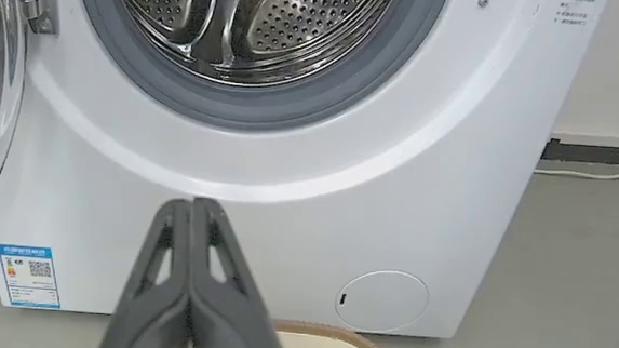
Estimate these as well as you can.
In terms of depth, which comes first from the camera: pixel column 194, row 161 or pixel column 487, row 346? Answer: pixel column 194, row 161
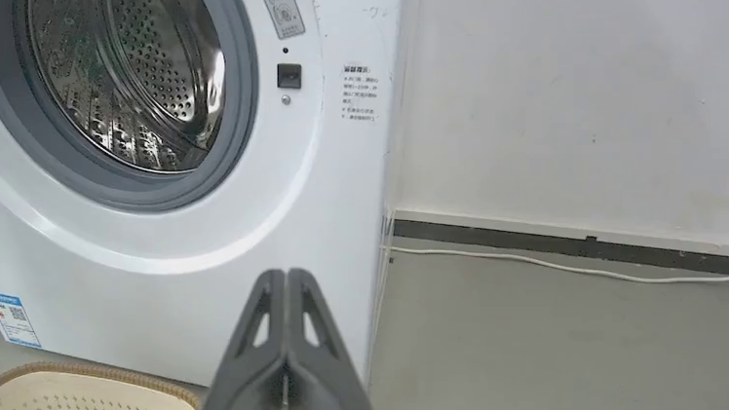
In terms of depth, which comes first from the camera: pixel column 422, row 194 or pixel column 107, row 347? Answer: pixel column 107, row 347
